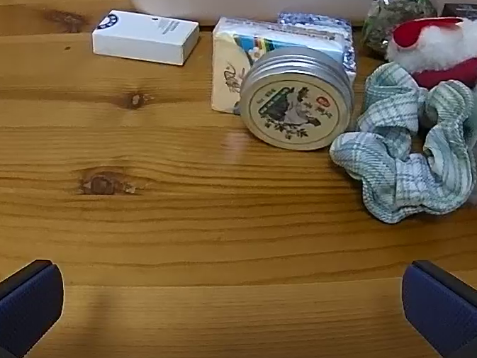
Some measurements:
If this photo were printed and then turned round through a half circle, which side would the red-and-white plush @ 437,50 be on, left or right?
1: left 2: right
1
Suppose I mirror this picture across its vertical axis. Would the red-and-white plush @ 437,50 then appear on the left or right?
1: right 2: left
2
